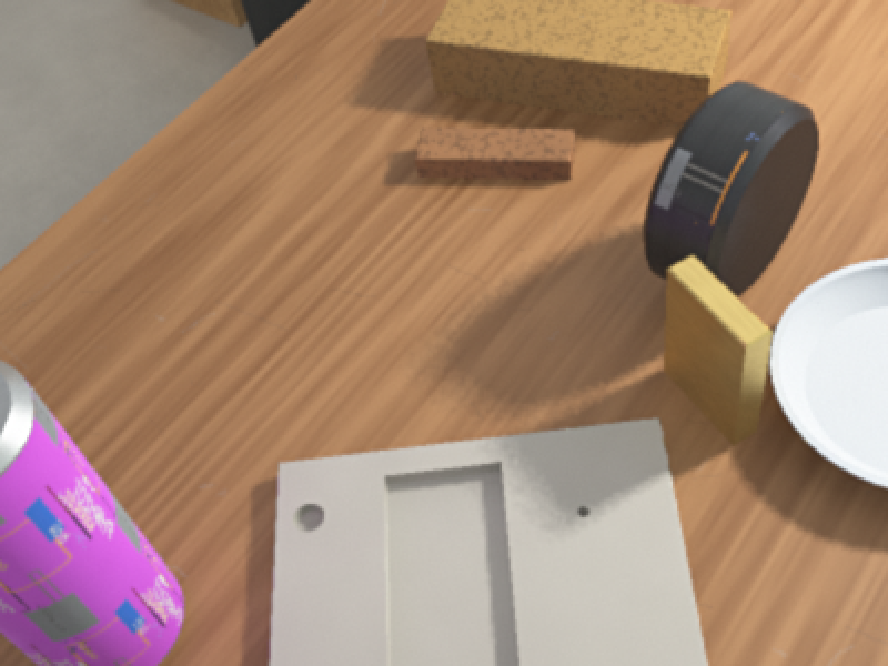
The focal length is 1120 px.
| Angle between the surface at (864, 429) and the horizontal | 0 degrees |
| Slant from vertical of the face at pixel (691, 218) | 28 degrees |
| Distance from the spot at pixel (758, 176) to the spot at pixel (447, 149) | 16.9 cm |
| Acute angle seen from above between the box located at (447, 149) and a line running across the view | 9 degrees |
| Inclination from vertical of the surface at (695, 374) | 0 degrees |
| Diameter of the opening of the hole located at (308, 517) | 1.2 cm |
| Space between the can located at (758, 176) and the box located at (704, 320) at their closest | 1.0 cm |
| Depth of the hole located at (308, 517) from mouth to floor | 0.6 cm |
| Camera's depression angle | 50 degrees |
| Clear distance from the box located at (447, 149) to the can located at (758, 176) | 7.0 cm |
